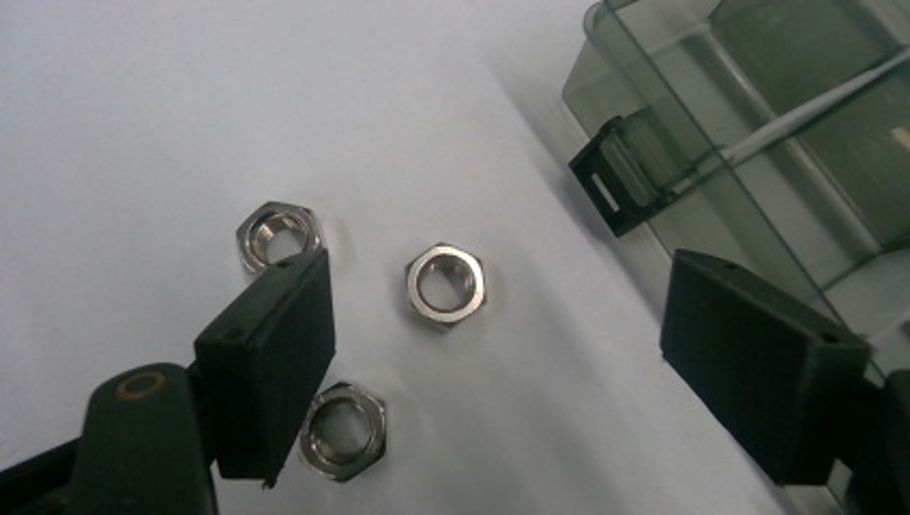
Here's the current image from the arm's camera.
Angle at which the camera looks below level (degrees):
74 deg
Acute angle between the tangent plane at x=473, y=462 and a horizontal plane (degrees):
0 deg
